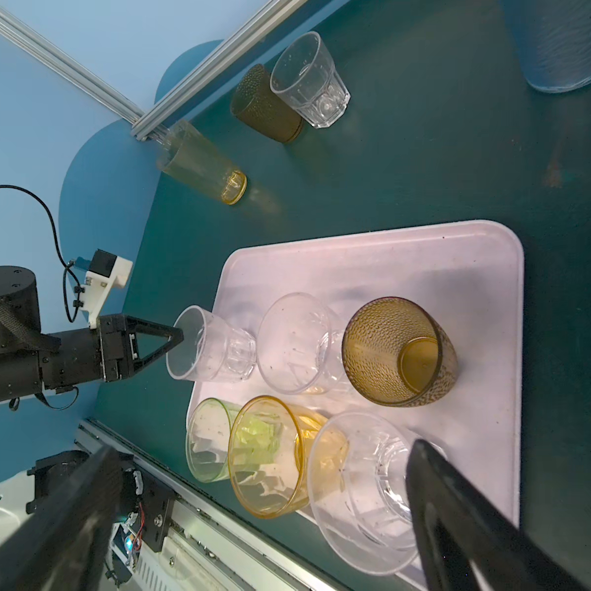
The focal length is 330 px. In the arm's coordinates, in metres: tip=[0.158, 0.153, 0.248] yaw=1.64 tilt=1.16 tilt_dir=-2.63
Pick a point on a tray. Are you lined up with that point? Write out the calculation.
Tray: at (454, 267)
Spot straight below the gripper: (478, 464)
Offset right in the image ≈ 0.025 m (measured in the arm's xy plane; from this camera angle, the point appears left of the landing spot)
Offset up in the image ≈ 0.148 m
Image right, in the arm's axes = (cos(yaw), sin(yaw)) = (cos(1.64), sin(1.64)) = (-0.069, 0.998)
Image up, in the arm's axes = (-sin(yaw), cos(yaw)) = (-0.998, -0.069)
Move = offset right · image right + offset up · image up = 0.025 · (-0.069, 0.998) + 0.148 · (-0.998, -0.069) = (-0.149, 0.015) m
Goal = tip + move = (0.158, 0.153) + (-0.149, 0.015) = (0.009, 0.168) m
Distance to move = √((-0.149)² + 0.015²) = 0.150 m
Lined up (within 0.02 m)? 0.150 ≥ 0.02, so no
